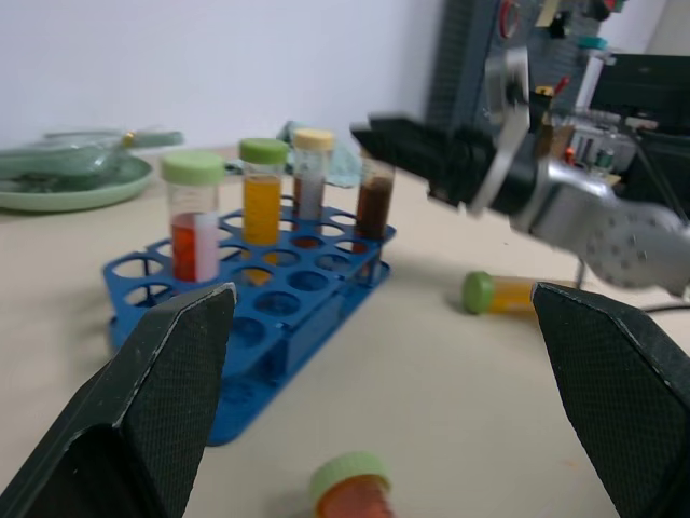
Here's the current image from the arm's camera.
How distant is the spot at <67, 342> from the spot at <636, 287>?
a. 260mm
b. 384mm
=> b
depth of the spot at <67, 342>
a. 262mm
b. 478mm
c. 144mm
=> a
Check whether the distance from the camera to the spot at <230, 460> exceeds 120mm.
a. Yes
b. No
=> a
